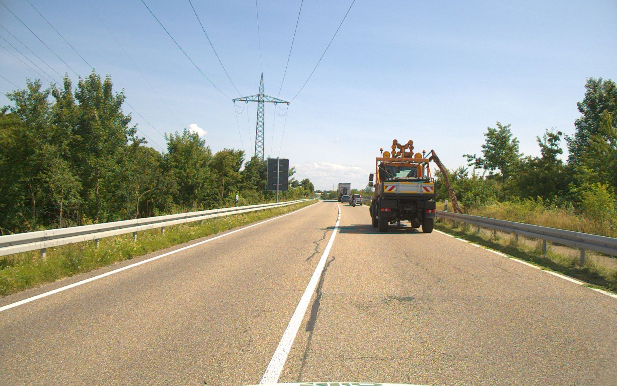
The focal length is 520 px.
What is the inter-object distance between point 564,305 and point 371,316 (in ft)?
9.48

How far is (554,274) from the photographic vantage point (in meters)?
10.0

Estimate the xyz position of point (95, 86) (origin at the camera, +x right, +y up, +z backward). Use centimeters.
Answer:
(-1136, 516, -2706)

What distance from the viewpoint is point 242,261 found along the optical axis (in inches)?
449

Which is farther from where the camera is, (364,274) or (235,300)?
(364,274)

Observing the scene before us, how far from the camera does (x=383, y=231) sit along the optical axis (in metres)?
21.1

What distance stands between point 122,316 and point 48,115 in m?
20.7

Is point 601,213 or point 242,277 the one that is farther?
point 601,213

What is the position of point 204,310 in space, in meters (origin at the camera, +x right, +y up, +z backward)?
(-1.44, -1.53, -6.88)

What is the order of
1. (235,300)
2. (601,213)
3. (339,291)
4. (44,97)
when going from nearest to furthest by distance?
(235,300) < (339,291) < (601,213) < (44,97)

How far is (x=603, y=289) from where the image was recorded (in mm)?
8485

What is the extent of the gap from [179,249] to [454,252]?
7.27m

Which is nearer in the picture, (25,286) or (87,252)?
(25,286)

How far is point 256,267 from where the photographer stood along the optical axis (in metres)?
10.8

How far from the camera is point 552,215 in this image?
22686 millimetres

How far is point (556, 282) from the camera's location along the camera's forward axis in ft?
30.1

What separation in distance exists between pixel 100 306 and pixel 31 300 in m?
1.12

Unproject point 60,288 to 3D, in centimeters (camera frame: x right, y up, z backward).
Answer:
(-399, -148, -819)

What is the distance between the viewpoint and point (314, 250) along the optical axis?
46.3 ft

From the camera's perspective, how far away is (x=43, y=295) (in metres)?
7.51

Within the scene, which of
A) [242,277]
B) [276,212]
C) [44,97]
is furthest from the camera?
[276,212]

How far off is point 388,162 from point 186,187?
1933 cm

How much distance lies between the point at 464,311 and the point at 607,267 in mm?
6132
